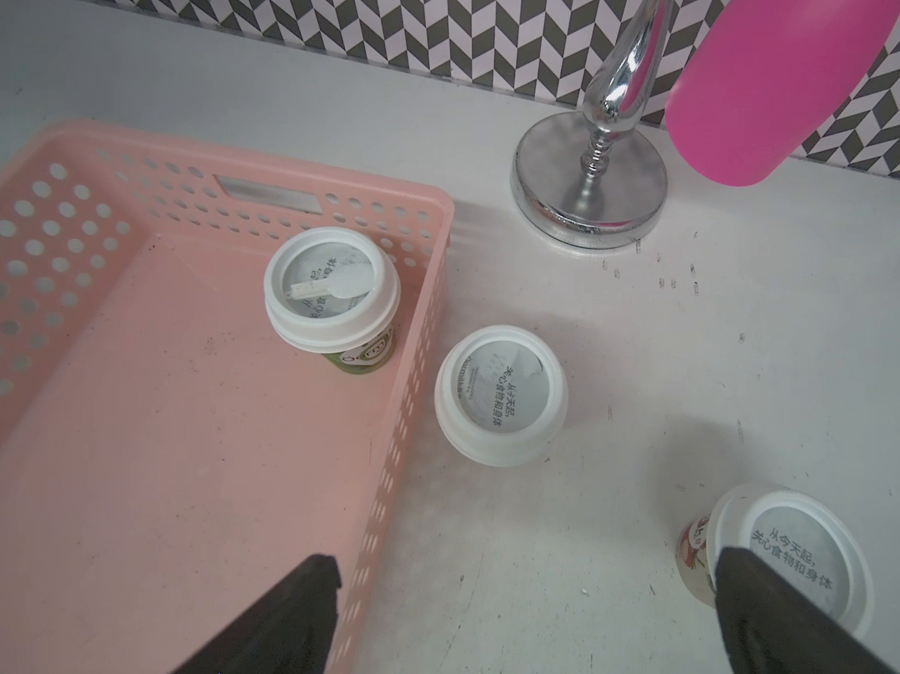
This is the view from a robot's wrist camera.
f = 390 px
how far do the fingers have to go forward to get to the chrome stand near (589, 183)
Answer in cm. Around 31.7 cm to go.
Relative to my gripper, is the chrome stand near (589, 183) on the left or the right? Going by the photo, right.
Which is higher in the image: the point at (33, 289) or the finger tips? The point at (33, 289) is higher in the image.
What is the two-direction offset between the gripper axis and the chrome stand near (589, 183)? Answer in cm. It's 7.6 cm to the right and 4.9 cm up in the gripper's frame.
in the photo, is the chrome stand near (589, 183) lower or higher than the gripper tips In the photo, the chrome stand near (589, 183) appears higher than the gripper tips.
